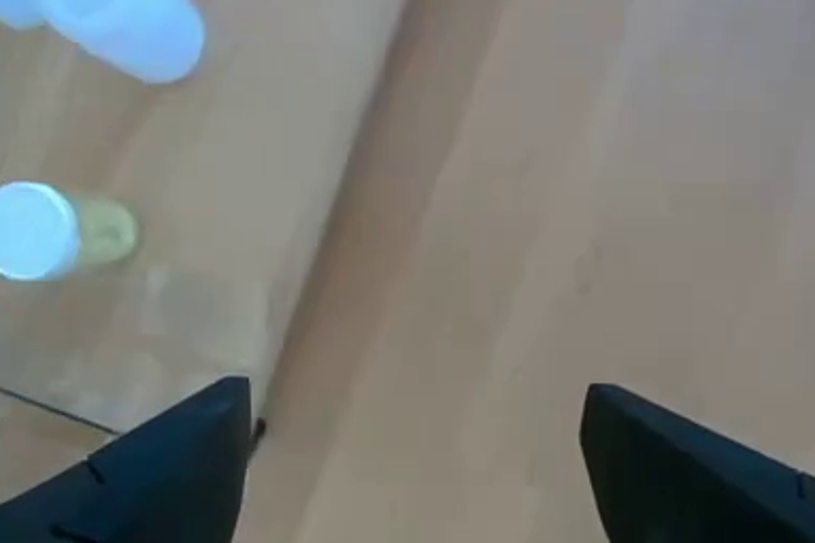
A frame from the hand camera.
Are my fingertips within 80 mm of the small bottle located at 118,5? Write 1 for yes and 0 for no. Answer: 0
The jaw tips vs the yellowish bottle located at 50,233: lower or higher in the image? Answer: The jaw tips are lower in the image.
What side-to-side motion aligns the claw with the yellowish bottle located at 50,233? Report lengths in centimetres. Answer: Maybe 9.4 cm left.
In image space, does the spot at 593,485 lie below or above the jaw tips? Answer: In the picture, the spot at 593,485 is below the jaw tips.
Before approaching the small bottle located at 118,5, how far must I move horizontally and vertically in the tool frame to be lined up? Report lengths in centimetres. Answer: You'd move 7.5 cm left and 6.6 cm up.
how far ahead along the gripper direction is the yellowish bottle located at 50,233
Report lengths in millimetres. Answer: I'd say 85 mm.
